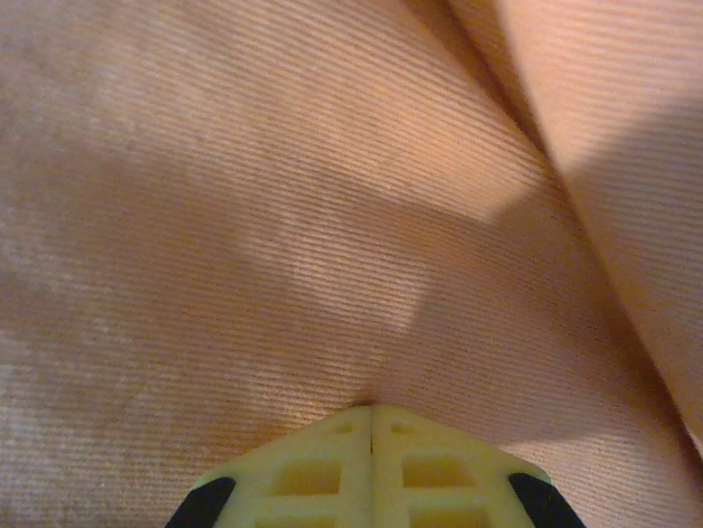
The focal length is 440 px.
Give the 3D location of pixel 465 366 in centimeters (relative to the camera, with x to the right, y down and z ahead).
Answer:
(2.4, 2.1, 9.0)

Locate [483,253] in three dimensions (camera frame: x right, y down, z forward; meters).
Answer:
(0.029, -0.002, 0.095)

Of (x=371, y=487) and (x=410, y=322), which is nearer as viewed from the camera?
(x=371, y=487)

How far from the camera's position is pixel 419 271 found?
89 millimetres

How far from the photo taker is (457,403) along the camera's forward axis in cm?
9.1

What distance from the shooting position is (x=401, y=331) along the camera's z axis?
0.287 feet

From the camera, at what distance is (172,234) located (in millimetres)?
81

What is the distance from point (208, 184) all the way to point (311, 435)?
49 millimetres

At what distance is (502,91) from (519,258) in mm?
36

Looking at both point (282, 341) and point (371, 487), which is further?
point (282, 341)

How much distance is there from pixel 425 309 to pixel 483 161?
3.3cm

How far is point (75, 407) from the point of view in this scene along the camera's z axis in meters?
0.074

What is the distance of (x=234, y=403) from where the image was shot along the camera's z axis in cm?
8.2

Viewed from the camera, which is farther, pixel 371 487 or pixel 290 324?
pixel 290 324

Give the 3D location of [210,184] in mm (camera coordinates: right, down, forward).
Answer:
(-26, -15, 82)

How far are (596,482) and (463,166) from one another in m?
0.078

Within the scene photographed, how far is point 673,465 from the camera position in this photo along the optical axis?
3.93 inches

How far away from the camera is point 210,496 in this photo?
0.059 m

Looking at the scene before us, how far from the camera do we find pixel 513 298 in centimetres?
9.5

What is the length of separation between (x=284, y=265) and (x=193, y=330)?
20mm

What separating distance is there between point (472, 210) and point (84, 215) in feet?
0.245
